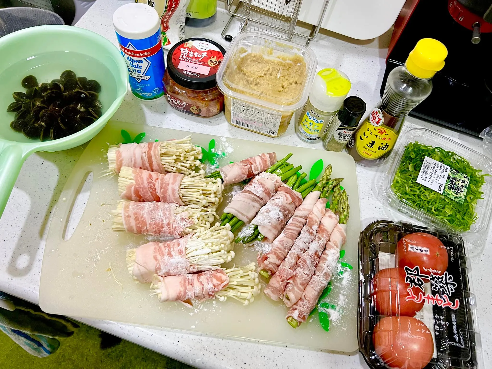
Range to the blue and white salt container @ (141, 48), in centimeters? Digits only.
56.1
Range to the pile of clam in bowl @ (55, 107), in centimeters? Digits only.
57.6
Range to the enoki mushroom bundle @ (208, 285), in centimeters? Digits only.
49.8
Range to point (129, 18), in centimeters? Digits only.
54.8
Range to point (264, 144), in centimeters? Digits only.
62.9
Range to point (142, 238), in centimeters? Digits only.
54.9
